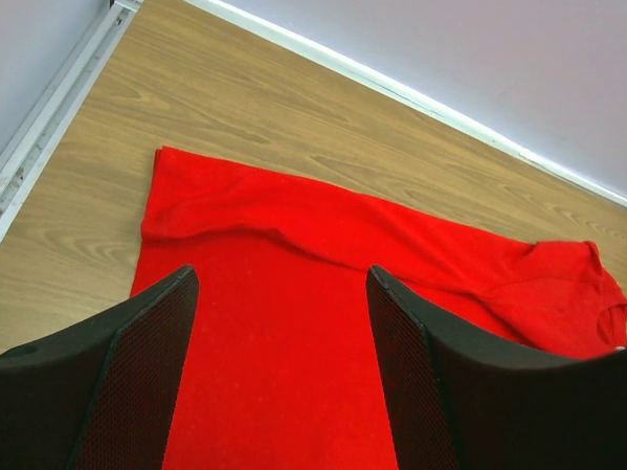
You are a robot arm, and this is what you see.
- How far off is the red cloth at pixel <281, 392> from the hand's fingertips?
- approximately 22.4 centimetres
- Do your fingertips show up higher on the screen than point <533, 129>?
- no
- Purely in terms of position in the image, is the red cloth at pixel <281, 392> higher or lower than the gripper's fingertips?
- lower
